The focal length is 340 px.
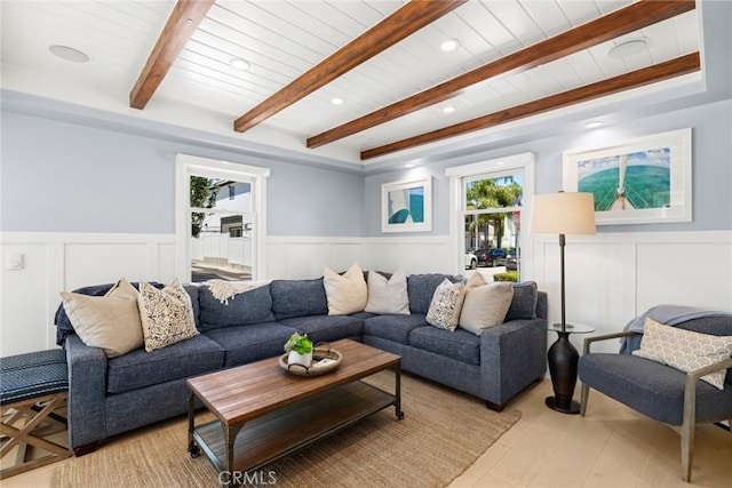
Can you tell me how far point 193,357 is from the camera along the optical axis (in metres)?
2.49

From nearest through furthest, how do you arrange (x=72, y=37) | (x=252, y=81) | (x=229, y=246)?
(x=72, y=37) → (x=252, y=81) → (x=229, y=246)

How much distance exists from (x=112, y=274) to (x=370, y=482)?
2802mm

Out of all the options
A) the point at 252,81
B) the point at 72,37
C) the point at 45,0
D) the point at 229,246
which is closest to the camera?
the point at 45,0

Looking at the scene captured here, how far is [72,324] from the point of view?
2260 mm

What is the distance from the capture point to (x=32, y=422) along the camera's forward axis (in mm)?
1981

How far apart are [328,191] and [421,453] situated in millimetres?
3465

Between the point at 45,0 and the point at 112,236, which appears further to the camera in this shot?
the point at 112,236

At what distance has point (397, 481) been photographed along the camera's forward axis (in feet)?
6.10

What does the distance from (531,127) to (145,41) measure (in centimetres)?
312

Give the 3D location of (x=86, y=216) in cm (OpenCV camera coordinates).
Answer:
(-242, -24, 297)

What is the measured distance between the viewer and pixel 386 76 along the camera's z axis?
2672 millimetres

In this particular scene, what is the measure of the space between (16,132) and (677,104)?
5.06m

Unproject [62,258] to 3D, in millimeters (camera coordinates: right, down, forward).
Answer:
(-2531, 124, 2859)

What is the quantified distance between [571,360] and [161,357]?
3.02m

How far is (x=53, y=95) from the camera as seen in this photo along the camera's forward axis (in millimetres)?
2625

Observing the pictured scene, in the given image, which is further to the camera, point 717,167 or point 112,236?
point 112,236

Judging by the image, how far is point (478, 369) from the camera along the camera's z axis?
8.88 feet

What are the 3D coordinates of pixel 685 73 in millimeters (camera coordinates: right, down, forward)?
(2226, -1187, 2389)

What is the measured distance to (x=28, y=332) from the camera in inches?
107

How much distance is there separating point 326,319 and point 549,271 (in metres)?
2.29

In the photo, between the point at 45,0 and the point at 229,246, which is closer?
the point at 45,0

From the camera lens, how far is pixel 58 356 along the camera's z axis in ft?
8.07
